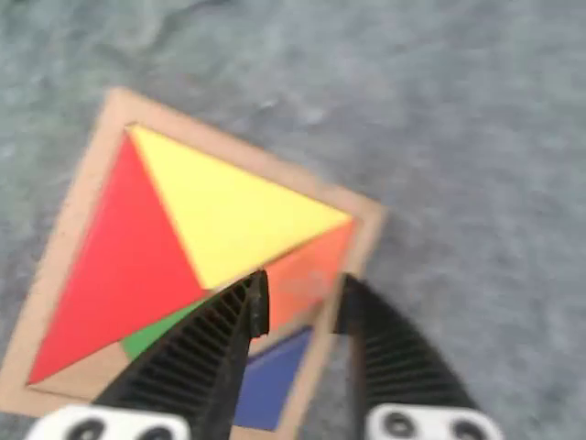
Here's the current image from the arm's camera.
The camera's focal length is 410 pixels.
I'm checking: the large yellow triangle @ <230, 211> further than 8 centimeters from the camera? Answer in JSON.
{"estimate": true}
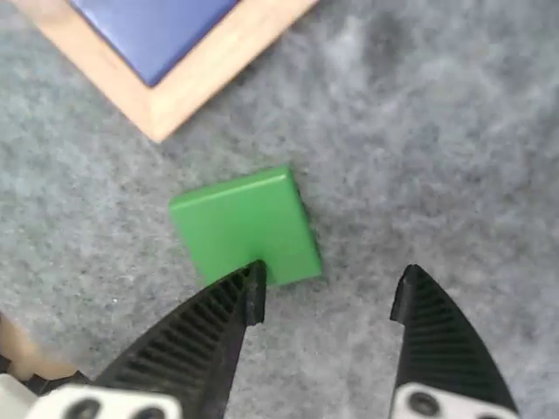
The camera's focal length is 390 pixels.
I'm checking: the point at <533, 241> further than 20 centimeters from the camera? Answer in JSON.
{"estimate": false}
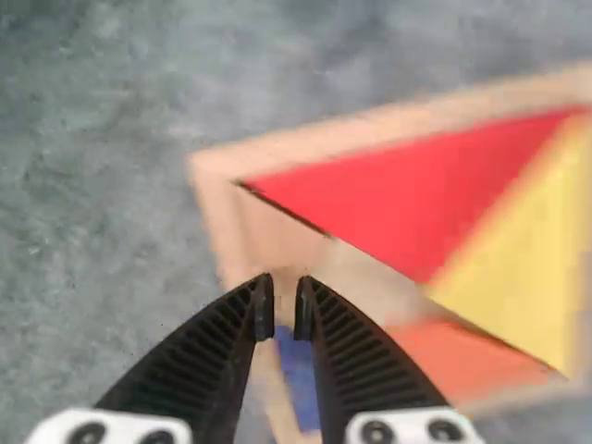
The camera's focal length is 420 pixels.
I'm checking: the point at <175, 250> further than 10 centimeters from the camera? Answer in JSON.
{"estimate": true}
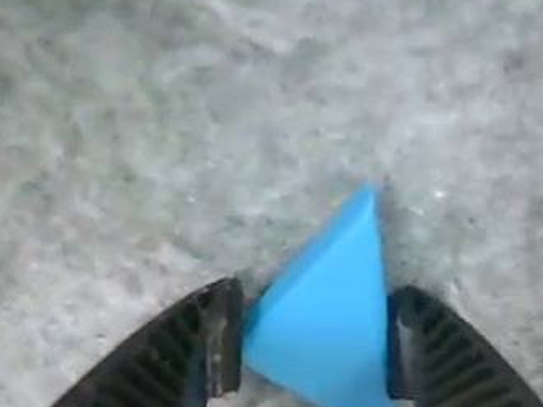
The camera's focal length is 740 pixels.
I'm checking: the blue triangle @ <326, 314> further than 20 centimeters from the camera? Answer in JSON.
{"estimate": false}
